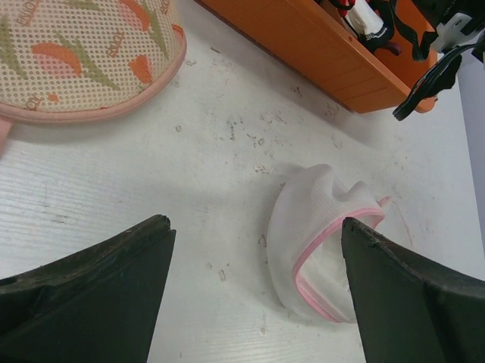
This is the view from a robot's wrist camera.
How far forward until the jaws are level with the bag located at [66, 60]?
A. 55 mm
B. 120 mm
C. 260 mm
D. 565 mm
B
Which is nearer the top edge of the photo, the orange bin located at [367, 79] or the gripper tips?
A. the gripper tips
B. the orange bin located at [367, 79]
B
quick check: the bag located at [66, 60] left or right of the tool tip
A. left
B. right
A
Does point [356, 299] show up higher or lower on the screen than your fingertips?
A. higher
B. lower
B
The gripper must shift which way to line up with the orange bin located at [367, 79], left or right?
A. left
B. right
B
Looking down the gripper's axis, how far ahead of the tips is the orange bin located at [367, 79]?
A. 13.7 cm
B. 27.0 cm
B
